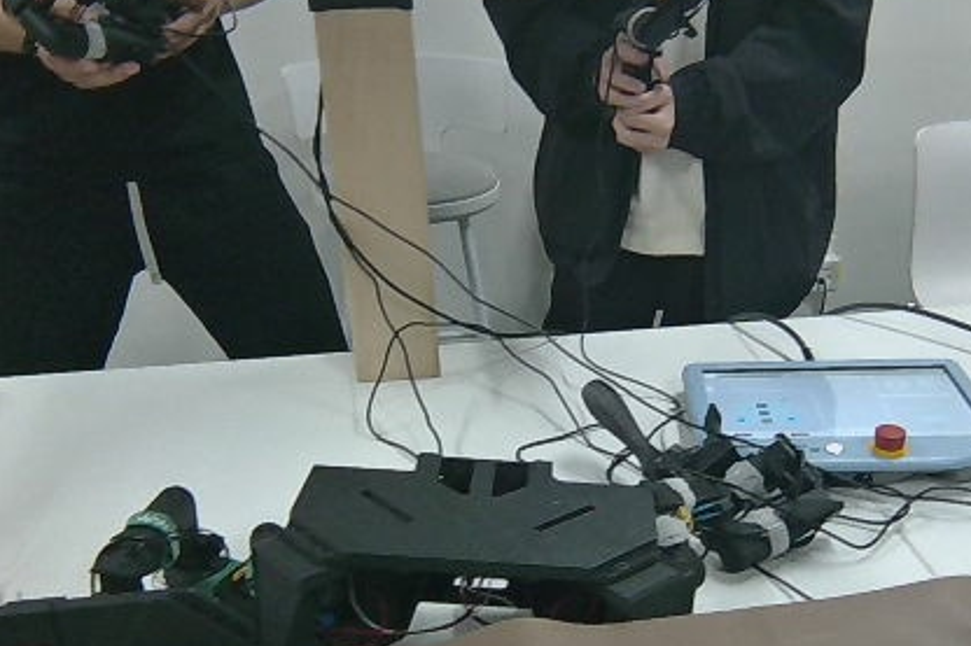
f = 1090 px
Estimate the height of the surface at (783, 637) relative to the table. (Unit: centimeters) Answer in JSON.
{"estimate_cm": 0.0}
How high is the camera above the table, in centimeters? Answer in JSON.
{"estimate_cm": 43.2}
